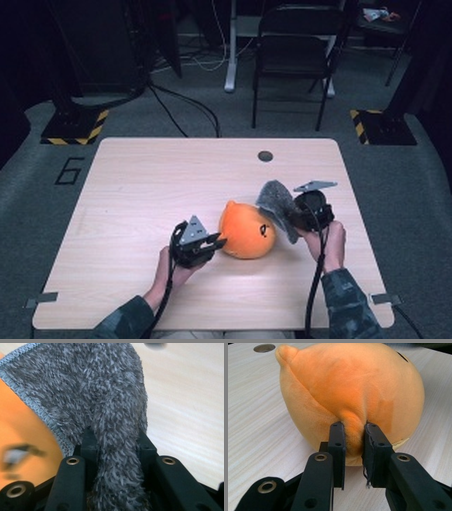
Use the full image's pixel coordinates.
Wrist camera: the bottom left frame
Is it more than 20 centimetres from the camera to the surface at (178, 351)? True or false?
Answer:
true
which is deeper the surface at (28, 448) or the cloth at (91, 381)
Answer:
the surface at (28, 448)
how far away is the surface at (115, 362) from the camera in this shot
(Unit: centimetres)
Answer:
10.2 centimetres
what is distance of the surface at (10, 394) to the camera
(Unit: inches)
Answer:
9.7 inches
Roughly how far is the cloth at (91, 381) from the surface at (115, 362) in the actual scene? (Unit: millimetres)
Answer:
20 millimetres
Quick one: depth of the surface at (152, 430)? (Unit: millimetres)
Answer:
236 millimetres
